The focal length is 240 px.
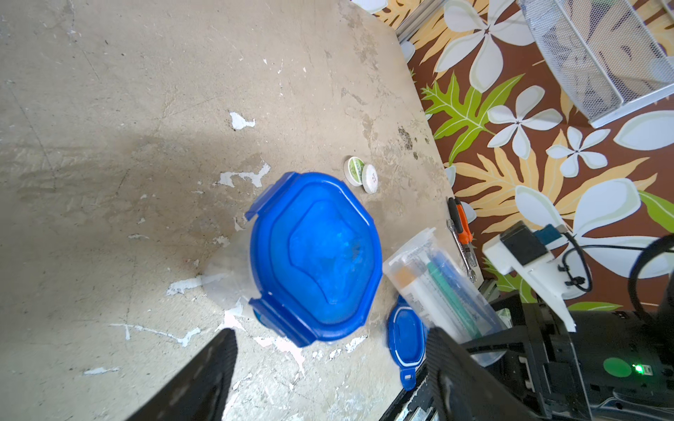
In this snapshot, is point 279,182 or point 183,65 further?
point 183,65

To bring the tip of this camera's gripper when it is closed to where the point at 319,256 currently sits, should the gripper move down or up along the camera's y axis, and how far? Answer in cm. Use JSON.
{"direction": "up", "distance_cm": 2.7}

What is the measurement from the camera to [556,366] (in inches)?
7.86

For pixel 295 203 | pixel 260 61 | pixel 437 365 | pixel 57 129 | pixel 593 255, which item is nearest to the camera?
pixel 437 365

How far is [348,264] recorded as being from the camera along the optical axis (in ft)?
0.439

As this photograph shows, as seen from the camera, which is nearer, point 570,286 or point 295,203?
point 295,203

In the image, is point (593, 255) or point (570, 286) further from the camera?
point (593, 255)

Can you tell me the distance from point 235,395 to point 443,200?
55.0 centimetres

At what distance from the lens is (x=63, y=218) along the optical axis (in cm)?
17.0

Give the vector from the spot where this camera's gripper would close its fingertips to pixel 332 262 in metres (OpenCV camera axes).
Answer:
(-0.002, -0.023, 0.032)

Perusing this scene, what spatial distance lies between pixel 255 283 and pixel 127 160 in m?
0.187

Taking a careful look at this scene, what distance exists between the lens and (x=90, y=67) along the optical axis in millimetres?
204

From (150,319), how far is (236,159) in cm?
16.0

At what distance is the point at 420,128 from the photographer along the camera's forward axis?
2.010 ft

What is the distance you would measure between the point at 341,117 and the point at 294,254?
34.6 cm

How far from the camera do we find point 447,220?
0.569 m

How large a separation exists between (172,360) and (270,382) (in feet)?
0.293

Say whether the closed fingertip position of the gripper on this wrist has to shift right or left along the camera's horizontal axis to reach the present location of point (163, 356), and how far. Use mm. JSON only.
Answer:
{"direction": "left", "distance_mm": 134}

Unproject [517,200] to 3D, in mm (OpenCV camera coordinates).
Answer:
(458, -18, 595)

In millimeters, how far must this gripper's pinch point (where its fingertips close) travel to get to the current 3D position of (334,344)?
216

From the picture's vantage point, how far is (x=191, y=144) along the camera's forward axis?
9.47 inches

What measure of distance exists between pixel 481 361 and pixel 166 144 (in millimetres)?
376

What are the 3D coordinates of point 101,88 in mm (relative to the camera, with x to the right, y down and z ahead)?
(-203, -98, 205)

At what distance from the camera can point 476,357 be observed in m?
0.247

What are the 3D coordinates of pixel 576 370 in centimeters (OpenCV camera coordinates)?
(19.5, 12.3, 19.1)

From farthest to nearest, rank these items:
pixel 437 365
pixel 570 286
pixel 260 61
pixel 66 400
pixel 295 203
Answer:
1. pixel 260 61
2. pixel 570 286
3. pixel 66 400
4. pixel 295 203
5. pixel 437 365

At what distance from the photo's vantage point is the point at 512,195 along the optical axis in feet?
1.973
